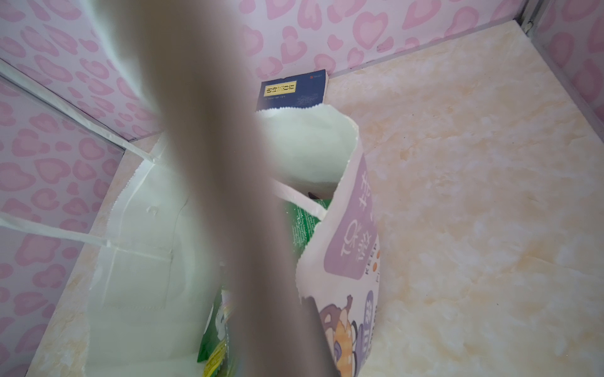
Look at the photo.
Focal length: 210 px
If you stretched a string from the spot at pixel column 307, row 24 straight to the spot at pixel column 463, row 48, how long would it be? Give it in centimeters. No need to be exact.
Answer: Roughly 32 centimeters.
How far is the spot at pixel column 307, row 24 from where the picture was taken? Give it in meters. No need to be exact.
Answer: Estimated at 0.46 meters.
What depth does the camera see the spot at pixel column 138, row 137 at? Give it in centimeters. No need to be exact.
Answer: Close to 79 centimeters.
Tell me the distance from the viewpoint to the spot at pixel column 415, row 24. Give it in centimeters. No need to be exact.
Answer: Its depth is about 45 centimeters.
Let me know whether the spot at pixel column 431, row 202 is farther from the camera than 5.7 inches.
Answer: Yes
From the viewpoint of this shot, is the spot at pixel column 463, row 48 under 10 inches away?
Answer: No
